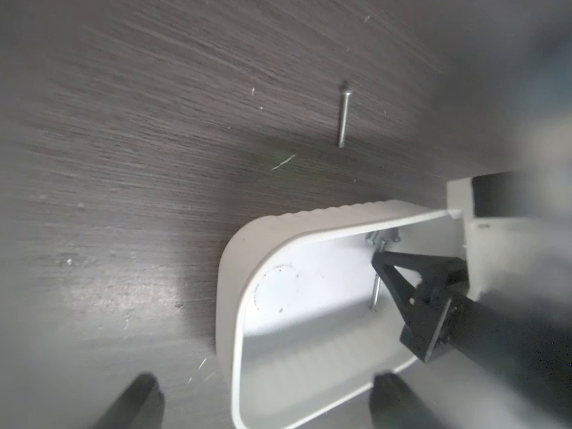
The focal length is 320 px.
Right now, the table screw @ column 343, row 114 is 22 cm from the gripper tips.
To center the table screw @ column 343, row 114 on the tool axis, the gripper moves 7 cm right and 5 cm up.
